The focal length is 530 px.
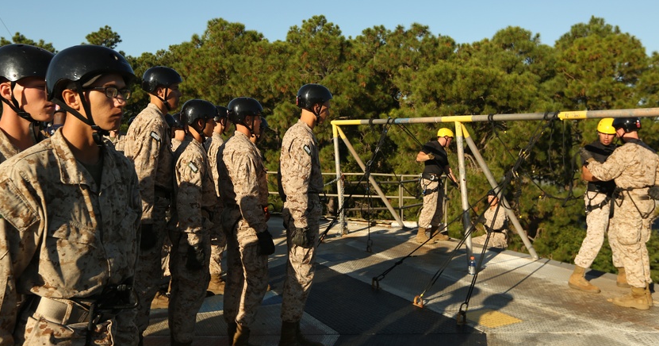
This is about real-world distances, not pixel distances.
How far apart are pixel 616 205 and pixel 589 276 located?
4.51ft

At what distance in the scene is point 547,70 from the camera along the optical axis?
2291 centimetres

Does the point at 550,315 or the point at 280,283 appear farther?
the point at 280,283

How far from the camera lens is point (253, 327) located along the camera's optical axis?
505cm

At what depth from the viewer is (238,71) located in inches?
812

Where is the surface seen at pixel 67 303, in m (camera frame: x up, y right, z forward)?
(-0.49, -0.98, 1.96)

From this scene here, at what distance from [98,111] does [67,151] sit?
9.3 inches

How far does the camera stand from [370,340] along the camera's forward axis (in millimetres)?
4679

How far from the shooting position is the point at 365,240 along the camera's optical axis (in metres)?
9.08

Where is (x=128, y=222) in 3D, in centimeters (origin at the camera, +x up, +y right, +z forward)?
(-21, -85, 223)

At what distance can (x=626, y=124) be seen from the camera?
614cm

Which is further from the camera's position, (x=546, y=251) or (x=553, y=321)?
(x=546, y=251)

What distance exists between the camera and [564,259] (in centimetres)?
1614

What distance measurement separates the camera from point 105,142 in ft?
7.48

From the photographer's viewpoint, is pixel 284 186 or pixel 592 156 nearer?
pixel 284 186

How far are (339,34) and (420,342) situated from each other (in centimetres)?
1929

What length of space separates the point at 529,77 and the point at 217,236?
14517 mm

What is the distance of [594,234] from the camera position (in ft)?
20.7

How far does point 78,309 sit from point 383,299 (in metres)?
4.26

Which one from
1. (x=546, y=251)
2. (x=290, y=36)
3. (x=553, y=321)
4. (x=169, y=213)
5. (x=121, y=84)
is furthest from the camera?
(x=290, y=36)

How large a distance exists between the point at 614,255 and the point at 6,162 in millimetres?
6443

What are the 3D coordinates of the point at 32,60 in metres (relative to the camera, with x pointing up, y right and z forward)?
(0.58, -1.53, 2.72)

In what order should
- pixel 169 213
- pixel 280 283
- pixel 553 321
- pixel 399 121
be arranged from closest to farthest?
pixel 169 213 < pixel 553 321 < pixel 280 283 < pixel 399 121
